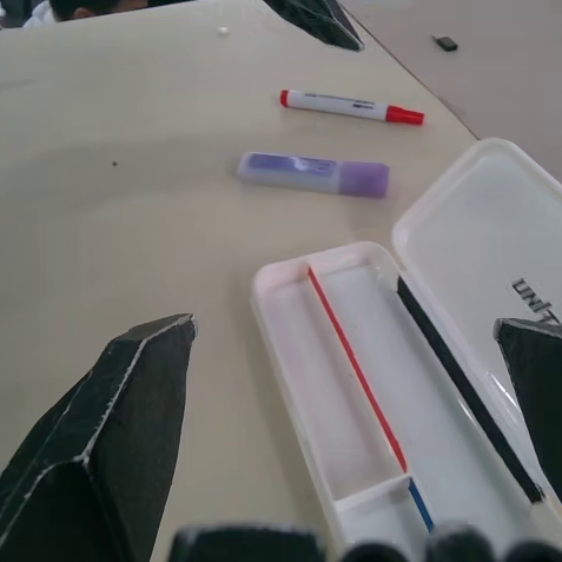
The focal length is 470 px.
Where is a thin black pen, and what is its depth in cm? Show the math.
Pixel: (475, 404)
Endpoints: (398, 286), (538, 501)
Span in pixels = √((538 - 398)² + (501 - 286)²) = 257 px
Physical span ≈ 12.6 cm
Depth = focal length · physical span / span in pixels = 470 · 12.6 / 257 = 23.0 cm
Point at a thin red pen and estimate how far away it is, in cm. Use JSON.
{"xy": [355, 363], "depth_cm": 24.1}
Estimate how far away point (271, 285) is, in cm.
28.1
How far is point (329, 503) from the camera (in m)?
0.20
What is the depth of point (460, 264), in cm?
25.2
